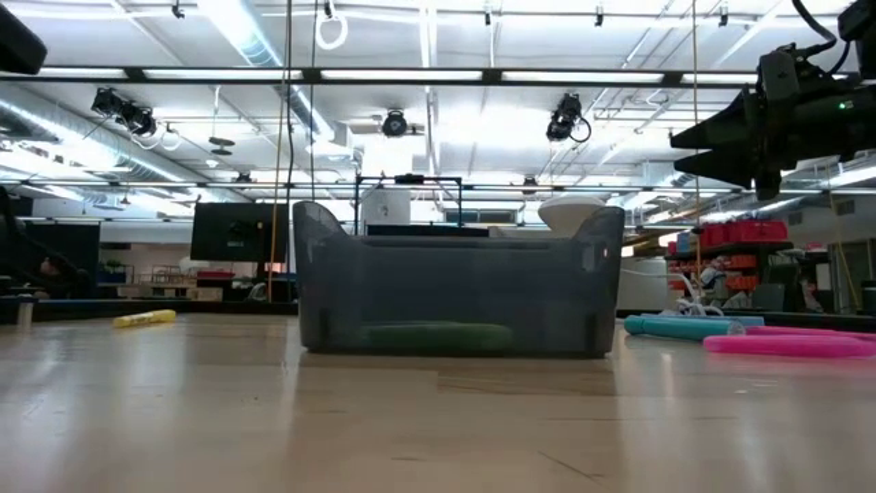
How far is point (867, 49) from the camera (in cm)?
39.4
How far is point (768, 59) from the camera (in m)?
0.373
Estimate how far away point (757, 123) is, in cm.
39.4
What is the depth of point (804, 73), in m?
0.410
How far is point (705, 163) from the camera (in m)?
0.486
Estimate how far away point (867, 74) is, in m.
0.409
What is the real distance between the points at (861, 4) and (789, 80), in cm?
12.9
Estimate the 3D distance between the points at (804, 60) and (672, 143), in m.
0.123
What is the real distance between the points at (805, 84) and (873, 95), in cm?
4.9
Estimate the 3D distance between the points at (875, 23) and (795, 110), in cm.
12.4
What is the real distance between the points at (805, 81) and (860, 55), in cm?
4.6
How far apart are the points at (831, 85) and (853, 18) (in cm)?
6.7
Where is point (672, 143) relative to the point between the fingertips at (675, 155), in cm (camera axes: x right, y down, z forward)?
-1.5, -0.8, -2.2
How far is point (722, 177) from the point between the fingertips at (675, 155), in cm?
5.3
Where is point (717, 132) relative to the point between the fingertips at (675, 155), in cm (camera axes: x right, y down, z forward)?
1.3, -1.2, -5.2
